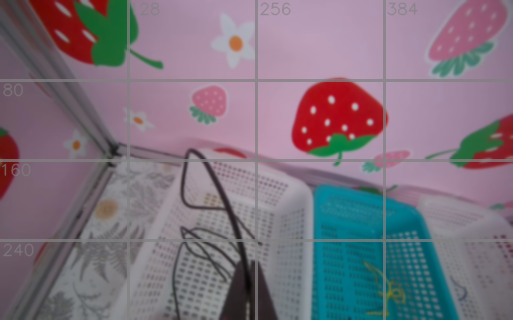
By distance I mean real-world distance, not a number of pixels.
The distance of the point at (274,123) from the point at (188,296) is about 34.1 cm.
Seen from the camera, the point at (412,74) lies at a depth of 25.5 cm.
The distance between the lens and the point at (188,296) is 32.6 cm.
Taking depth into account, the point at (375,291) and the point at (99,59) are 67.6 cm apart.
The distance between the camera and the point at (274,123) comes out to 35.5 cm.
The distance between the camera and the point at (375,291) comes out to 40.1 cm.
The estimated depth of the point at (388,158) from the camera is 40.2 cm.
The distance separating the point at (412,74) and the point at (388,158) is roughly 19.8 cm.
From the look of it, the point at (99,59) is 27.9 cm from the camera.
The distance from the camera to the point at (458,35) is 21.4 cm.
